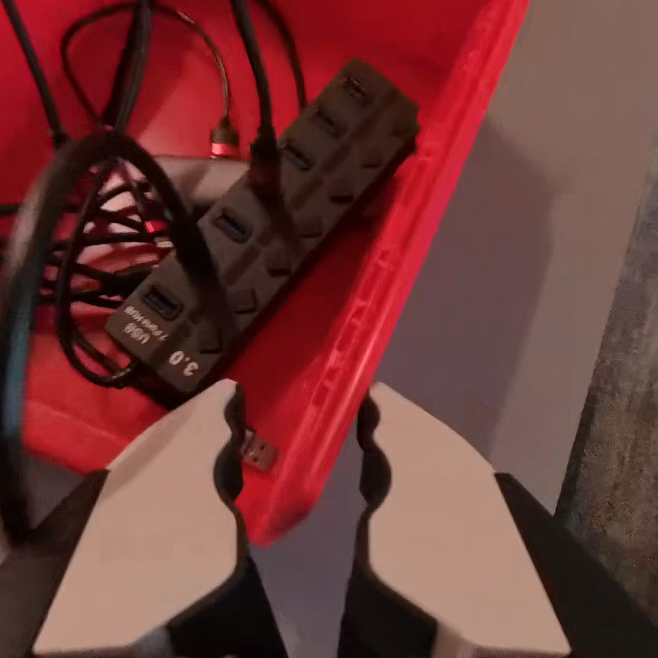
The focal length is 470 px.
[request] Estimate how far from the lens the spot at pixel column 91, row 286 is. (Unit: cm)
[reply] 22.4 centimetres
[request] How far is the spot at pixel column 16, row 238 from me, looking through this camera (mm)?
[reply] 74 millimetres
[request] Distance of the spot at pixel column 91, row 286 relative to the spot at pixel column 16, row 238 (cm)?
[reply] 16.4 centimetres
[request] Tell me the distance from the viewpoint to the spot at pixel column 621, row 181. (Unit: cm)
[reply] 30.6 centimetres
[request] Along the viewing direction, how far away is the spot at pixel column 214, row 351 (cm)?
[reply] 19.1 centimetres
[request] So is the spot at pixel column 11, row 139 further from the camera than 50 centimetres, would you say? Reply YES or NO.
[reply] NO
